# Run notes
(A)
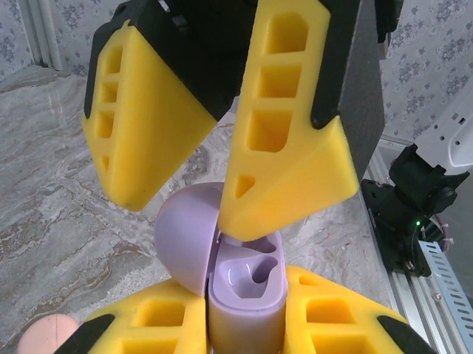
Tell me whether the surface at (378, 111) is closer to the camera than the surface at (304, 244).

Yes

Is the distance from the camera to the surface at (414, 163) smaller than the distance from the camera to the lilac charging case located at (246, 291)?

No

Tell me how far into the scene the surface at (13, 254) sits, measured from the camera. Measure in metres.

Roughly 0.326 m

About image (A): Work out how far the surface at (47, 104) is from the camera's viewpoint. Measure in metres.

Roughly 0.541 m

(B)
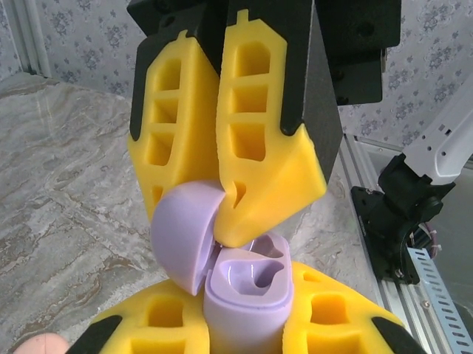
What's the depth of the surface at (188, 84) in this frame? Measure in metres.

Roughly 0.090 m

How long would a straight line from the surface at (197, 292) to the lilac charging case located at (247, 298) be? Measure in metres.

Roughly 0.015 m

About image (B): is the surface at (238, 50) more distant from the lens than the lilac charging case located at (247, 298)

Yes

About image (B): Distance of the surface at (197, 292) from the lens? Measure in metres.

Roughly 0.069 m

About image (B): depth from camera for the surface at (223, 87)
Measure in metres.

Roughly 0.080 m

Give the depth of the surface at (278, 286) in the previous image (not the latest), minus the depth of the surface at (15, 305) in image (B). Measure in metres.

-0.231 m

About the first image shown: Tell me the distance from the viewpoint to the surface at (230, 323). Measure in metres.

Roughly 0.066 m

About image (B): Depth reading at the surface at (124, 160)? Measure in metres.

Roughly 0.496 m

